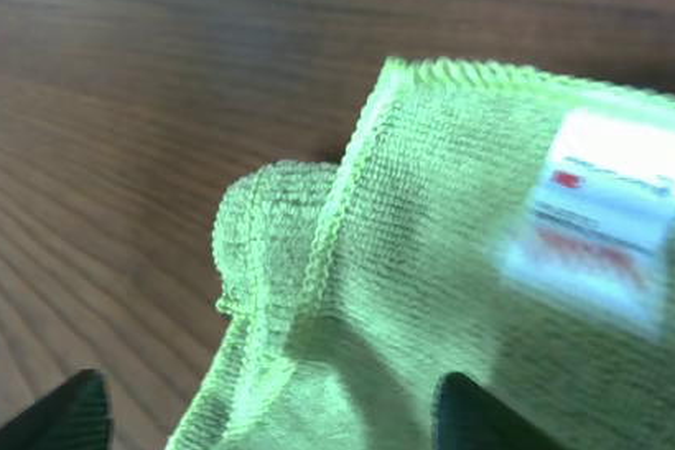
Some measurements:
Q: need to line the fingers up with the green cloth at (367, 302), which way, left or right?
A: Right for the green cloth at (367, 302).
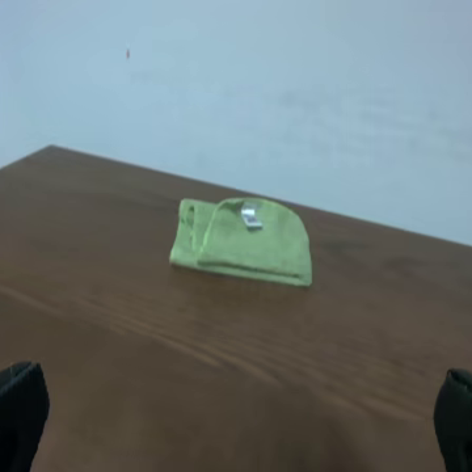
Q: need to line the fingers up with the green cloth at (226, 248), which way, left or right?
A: Left for the green cloth at (226, 248).
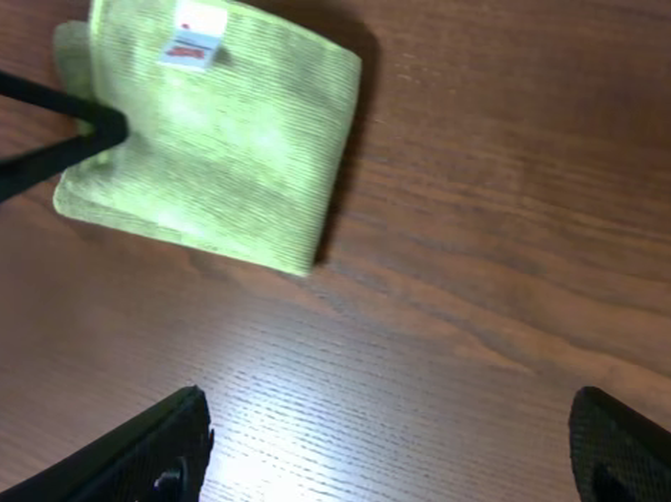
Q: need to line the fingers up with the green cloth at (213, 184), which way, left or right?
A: Left for the green cloth at (213, 184).
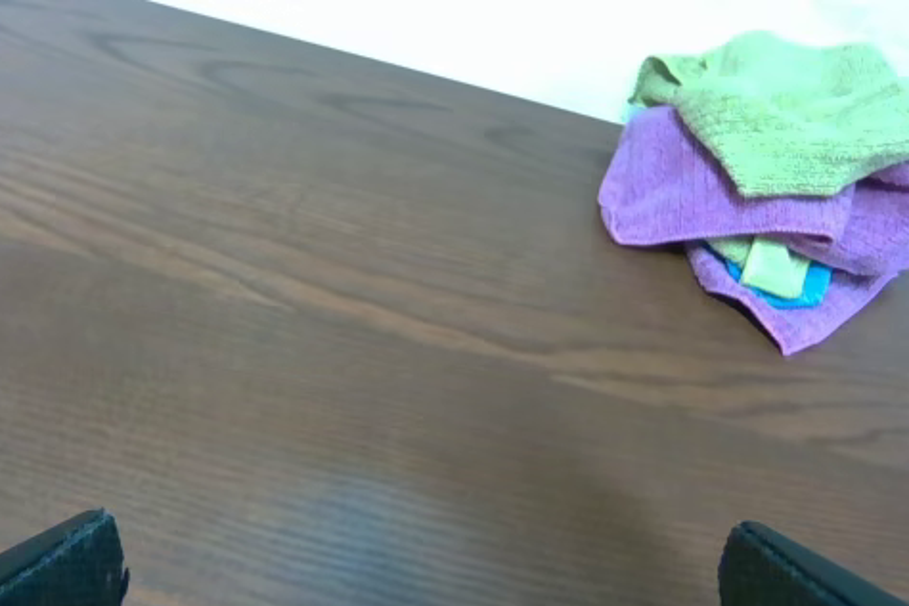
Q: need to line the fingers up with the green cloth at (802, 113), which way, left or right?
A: Right for the green cloth at (802, 113).
